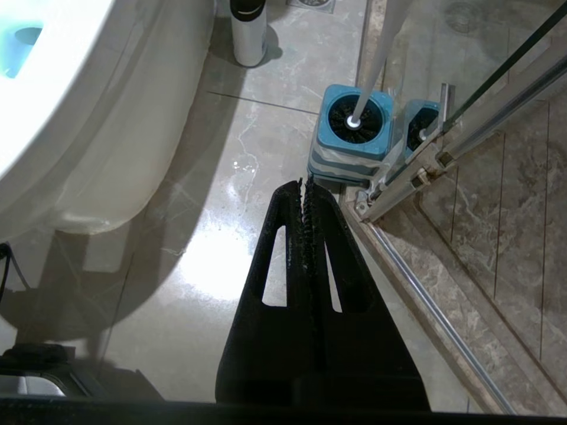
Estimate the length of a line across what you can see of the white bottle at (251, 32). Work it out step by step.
True size ≈ 5.9 cm
Edges: (232, 33), (265, 32)
Size in the image = √((265 − 232)² + (33 − 32)²) = 33 px
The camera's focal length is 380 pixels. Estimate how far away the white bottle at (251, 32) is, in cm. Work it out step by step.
Depth = focal length × true size ÷ size in the image = 380 × 5.9 ÷ 33 = 67.9 cm
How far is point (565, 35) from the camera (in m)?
0.212
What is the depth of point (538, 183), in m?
0.693
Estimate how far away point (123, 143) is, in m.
0.544
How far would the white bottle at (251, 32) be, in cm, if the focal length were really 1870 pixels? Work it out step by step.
Depth = focal length × true size ÷ size in the image = 1870 × 5.9 ÷ 33 = 334.3 cm
